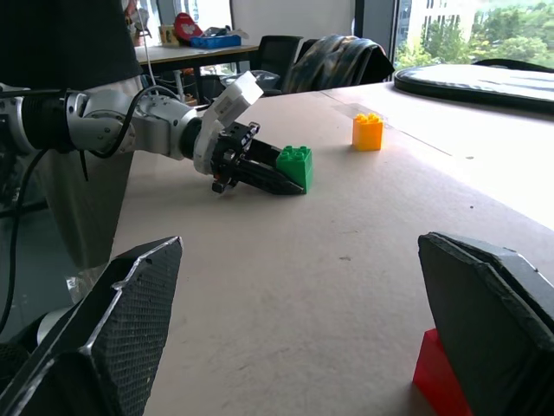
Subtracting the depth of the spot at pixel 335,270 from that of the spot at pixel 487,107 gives 13.4 in.
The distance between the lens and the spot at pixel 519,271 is 2.7 in.
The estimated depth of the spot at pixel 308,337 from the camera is 8.0 in.
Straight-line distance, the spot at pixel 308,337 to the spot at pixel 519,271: 6.0 in.
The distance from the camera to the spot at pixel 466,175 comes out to 14.4 in.
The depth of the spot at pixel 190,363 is 7.7 in.
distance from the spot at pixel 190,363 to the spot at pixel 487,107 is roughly 25.2 in
